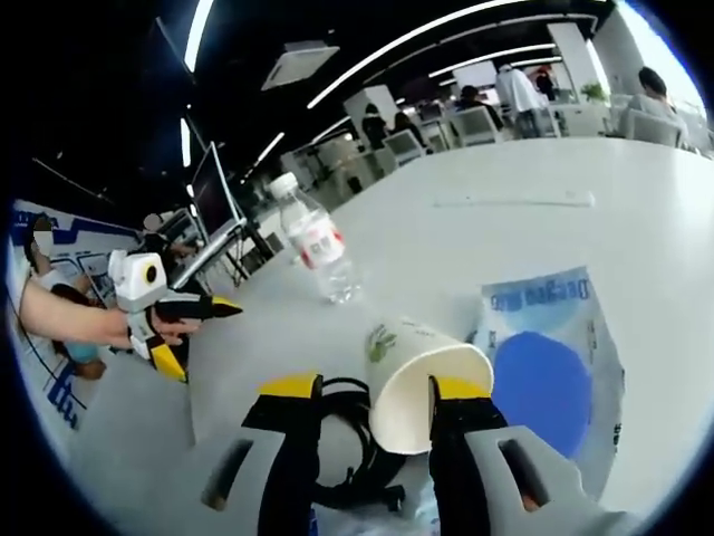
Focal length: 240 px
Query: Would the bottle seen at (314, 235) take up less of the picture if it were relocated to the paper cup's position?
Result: no
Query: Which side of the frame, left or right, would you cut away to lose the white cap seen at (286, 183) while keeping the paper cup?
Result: left
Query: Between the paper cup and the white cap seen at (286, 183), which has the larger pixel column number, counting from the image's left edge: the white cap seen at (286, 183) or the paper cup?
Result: the paper cup
